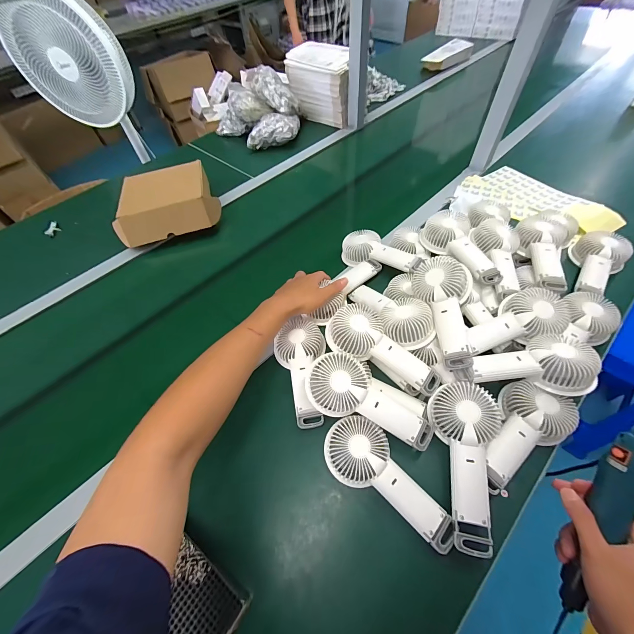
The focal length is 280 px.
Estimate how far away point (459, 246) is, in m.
0.507
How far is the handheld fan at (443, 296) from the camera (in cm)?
44.2
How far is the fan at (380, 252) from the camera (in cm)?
58.1
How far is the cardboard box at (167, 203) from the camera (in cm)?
72.0
